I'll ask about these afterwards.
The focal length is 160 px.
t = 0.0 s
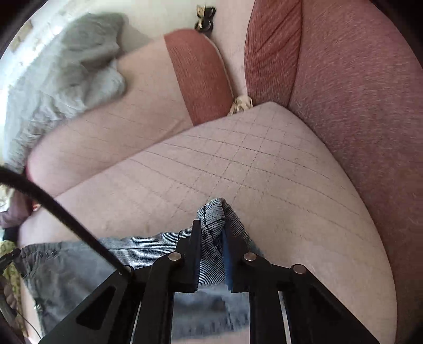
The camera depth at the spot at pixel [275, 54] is 8.8 in.
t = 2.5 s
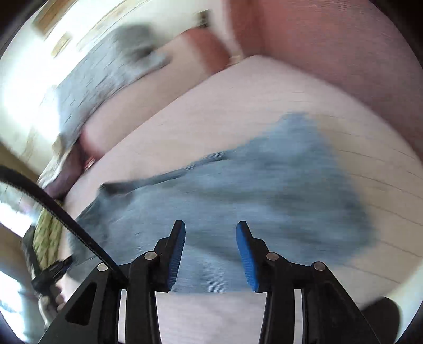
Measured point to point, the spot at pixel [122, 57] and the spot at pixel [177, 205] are 22.7 in apart.
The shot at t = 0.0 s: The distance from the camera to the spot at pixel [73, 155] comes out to 12.2 in.
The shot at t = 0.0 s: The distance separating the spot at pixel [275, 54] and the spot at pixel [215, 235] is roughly 12.9 in.
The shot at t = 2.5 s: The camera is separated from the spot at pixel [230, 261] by 5.6 in.
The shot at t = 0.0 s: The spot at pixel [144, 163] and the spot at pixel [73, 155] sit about 8.8 in from each other.
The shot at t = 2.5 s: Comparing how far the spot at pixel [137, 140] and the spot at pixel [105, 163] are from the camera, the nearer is the spot at pixel [137, 140].
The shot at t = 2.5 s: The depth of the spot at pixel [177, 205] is 9.0 in.
